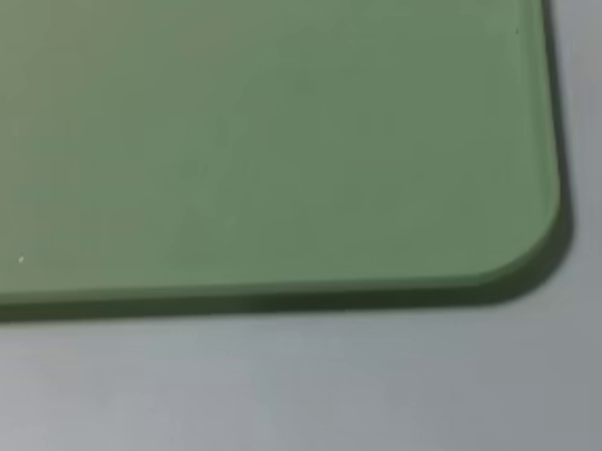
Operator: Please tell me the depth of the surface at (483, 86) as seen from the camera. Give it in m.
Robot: 0.423 meters
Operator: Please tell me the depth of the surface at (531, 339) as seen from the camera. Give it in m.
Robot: 0.373 meters
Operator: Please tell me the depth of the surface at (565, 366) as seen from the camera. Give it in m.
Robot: 0.368 meters
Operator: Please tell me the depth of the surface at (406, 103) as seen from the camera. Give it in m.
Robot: 0.423 meters
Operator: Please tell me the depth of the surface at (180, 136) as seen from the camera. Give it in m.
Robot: 0.425 meters
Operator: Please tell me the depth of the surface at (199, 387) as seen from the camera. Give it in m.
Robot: 0.377 meters
